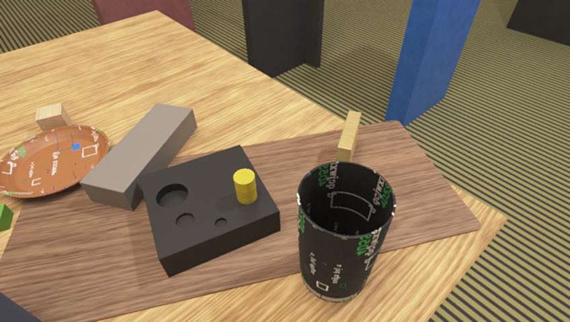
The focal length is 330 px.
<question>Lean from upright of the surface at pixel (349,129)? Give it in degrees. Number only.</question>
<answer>90</answer>
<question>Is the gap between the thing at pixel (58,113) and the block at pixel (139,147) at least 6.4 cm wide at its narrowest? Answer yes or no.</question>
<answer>yes</answer>
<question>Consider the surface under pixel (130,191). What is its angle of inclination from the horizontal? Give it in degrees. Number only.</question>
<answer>90</answer>
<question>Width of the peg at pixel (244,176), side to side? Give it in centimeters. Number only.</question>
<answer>2.2</answer>
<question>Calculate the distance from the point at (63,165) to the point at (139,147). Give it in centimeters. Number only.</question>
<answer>12.4</answer>
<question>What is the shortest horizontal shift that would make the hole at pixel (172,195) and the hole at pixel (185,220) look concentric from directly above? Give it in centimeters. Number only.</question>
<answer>4.1</answer>
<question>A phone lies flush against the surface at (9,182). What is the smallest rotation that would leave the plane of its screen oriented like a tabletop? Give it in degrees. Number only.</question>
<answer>39</answer>
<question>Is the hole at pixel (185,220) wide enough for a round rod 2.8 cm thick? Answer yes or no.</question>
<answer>no</answer>
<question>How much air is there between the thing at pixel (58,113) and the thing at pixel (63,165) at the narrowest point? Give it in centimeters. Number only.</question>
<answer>0.8</answer>
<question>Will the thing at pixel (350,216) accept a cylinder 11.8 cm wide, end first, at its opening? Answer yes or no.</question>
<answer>no</answer>
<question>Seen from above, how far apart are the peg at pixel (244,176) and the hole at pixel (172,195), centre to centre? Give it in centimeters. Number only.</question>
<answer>8.5</answer>
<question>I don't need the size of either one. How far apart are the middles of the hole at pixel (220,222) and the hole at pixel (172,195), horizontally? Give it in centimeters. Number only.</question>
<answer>7.2</answer>
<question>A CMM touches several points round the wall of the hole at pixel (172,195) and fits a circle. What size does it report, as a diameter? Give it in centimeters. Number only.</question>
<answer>3.6</answer>
